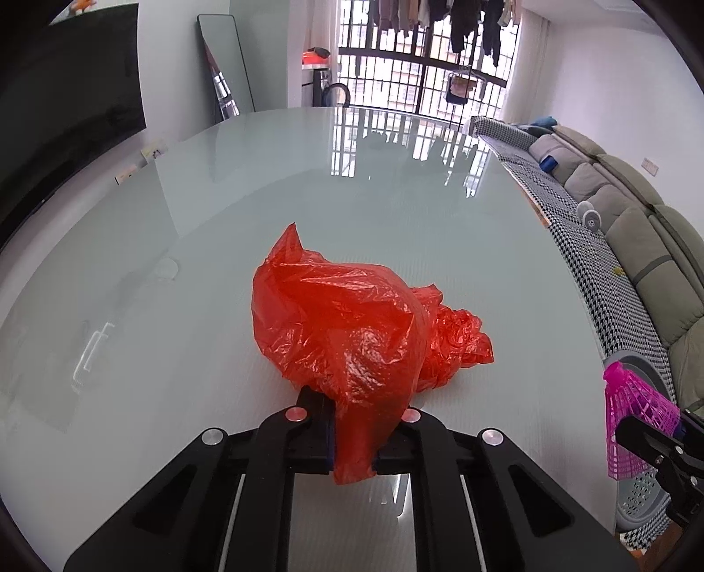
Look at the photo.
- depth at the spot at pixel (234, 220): 28.9 centimeters
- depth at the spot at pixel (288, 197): 32.7 centimeters
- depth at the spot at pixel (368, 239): 27.7 centimeters
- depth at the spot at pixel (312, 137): 51.2 centimeters
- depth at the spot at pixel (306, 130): 55.0 centimeters
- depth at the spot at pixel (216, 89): 124.7 centimeters
